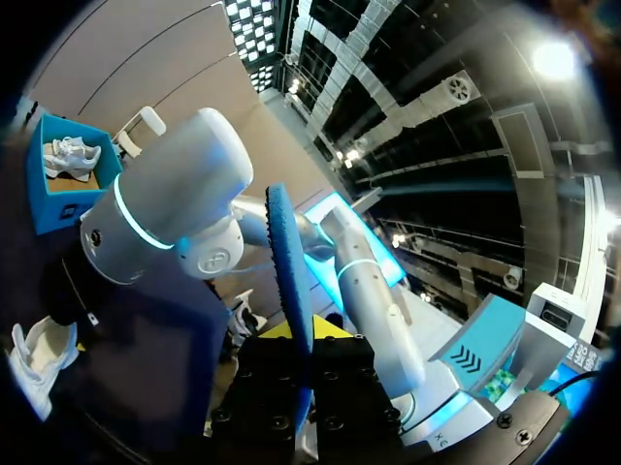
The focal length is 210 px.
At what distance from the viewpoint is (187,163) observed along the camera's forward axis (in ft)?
0.435

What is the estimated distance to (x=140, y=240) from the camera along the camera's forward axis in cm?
13.1

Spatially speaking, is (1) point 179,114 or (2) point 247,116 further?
(2) point 247,116

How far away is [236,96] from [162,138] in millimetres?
2530

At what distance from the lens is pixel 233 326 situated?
4.473ft

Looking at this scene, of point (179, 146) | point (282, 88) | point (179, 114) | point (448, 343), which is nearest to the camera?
point (179, 146)

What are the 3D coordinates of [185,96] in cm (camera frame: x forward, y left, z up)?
(156.5, 136.2, 156.7)

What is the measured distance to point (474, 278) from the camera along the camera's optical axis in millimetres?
5162

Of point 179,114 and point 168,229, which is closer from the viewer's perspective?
point 168,229

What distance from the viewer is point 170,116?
1.634m

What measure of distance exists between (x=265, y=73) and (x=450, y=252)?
1024.6 centimetres

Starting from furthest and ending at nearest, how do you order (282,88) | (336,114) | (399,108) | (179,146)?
(282,88) > (336,114) > (399,108) > (179,146)

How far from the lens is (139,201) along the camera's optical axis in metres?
0.124

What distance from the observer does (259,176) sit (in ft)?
7.166

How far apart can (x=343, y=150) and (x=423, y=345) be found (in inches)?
297.00

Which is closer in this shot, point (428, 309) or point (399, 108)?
point (428, 309)

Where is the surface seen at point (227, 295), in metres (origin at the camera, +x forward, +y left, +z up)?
(2.114, 0.909, -0.657)

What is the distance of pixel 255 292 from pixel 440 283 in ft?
24.619

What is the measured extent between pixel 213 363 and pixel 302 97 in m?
9.152

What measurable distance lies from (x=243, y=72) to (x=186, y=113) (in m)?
0.812

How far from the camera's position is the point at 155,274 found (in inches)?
22.97

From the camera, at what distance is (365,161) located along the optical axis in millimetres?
7403

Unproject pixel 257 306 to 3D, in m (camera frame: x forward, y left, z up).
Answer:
(2.099, 0.555, -0.753)
